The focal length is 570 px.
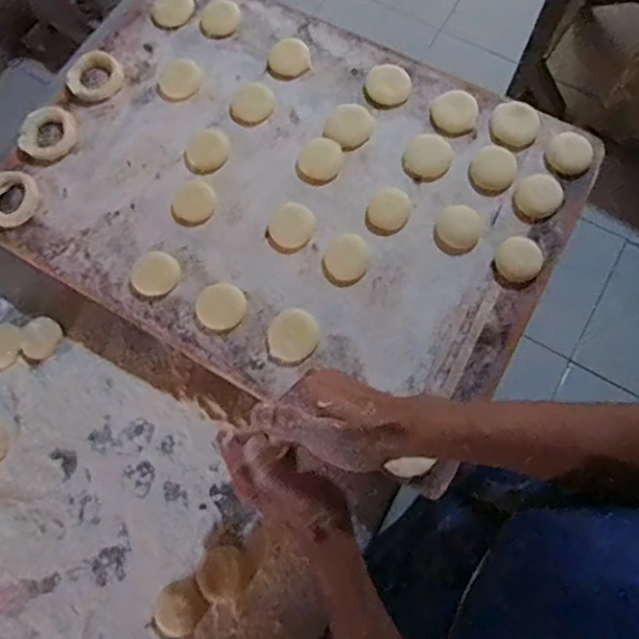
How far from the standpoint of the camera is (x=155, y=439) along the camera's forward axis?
1.994ft

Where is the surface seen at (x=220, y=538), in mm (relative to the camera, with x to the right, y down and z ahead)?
(-98, 217, 579)

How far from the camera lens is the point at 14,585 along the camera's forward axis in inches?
22.59

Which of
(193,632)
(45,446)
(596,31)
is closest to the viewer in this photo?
(193,632)

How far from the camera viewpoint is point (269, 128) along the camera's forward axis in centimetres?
63.1

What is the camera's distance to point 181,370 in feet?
2.044

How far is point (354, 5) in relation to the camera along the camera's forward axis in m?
1.915

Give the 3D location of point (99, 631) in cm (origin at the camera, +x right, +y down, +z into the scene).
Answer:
(-21.0, 29.8, 56.6)

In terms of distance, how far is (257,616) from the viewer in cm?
56.4

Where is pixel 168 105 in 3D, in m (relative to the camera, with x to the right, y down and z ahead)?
(-0.174, -0.247, 0.643)

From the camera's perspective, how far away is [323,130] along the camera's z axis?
0.620m

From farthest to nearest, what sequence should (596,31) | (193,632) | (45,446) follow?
1. (596,31)
2. (45,446)
3. (193,632)

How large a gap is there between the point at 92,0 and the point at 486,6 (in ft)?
3.779

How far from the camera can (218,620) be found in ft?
1.831

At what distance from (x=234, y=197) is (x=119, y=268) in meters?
0.142

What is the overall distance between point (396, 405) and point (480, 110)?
0.372 meters

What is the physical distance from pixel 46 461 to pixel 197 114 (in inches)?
16.05

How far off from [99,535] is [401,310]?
0.378 m

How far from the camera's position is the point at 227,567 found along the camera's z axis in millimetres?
572

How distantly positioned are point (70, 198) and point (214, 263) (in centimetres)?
18.5

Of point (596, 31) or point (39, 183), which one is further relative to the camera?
point (596, 31)

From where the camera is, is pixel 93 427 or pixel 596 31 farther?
pixel 596 31

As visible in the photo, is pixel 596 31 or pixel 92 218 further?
pixel 596 31
